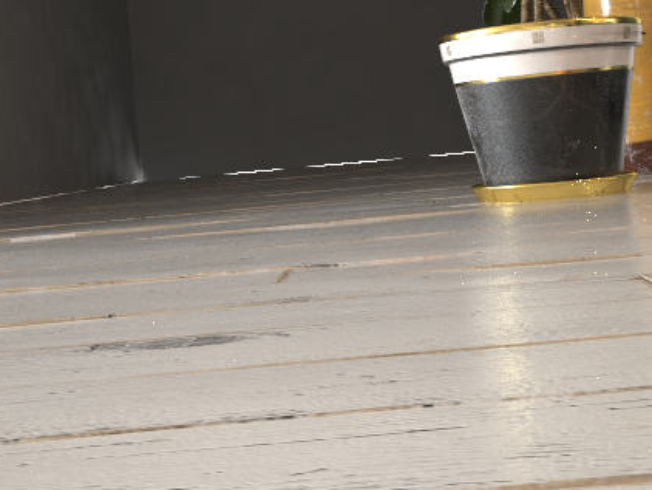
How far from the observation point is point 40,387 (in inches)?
31.3

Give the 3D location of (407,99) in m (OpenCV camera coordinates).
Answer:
(0.52, -0.94, 8.80)

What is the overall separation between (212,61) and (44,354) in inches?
316

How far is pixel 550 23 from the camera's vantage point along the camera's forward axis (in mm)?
2224

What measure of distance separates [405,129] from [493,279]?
25.3ft

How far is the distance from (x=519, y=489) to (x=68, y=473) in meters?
0.19

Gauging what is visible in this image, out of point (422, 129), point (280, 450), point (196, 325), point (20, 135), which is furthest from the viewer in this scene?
point (422, 129)

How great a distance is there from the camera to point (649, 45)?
2883 mm

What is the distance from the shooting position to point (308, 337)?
0.90m

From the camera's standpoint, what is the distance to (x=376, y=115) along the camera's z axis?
8813mm

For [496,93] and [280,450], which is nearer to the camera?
[280,450]

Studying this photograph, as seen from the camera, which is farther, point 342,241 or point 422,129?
point 422,129

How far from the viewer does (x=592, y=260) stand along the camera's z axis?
4.14 feet

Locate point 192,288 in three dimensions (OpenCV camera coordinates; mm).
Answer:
(-127, 40, 1314)

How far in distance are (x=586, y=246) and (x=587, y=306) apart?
46 cm

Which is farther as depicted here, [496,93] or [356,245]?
[496,93]

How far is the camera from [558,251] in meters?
1.35

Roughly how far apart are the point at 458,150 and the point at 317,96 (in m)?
0.97

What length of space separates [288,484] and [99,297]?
81 centimetres

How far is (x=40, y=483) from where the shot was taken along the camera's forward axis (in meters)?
0.56

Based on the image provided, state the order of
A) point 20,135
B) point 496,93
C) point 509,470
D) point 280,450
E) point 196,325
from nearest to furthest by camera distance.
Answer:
point 509,470, point 280,450, point 196,325, point 496,93, point 20,135

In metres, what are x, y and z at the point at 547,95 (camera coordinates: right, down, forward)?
(0.37, -0.25, 2.26)

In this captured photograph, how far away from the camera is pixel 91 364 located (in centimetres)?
87
